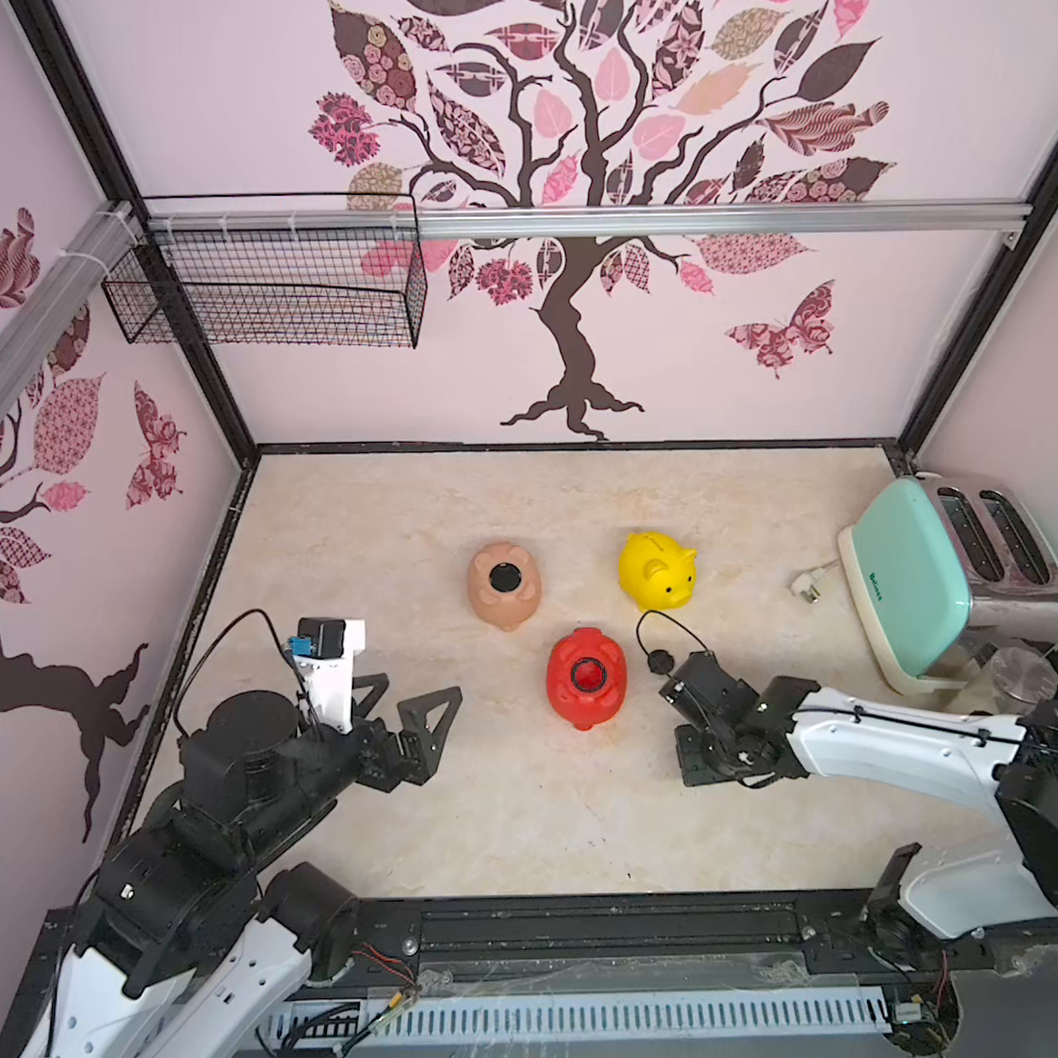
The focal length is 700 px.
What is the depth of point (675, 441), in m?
1.25
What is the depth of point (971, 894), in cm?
56.9
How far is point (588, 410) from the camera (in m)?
1.23
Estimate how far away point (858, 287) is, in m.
1.07
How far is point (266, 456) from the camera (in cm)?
124.2
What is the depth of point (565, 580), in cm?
105.8
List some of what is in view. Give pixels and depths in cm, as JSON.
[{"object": "black plug", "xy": [504, 577], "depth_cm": 95.1}, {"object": "black wire basket", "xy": [345, 291], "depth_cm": 82.7}, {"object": "mint green toaster", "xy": [946, 575], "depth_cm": 85.1}]
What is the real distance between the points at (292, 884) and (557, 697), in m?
0.34
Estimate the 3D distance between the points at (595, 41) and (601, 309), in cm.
36.3
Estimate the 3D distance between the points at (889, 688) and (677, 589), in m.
0.31
